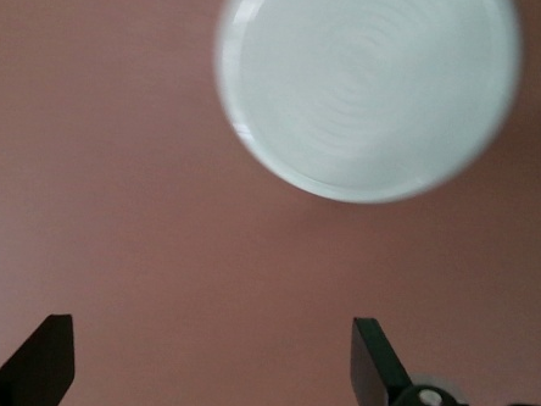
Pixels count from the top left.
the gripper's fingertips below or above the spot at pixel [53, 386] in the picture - above
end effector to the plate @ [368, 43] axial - 12.8 cm
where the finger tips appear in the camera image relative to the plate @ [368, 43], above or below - below
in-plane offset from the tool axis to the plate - right: 8.5 cm, then up: 11.5 cm
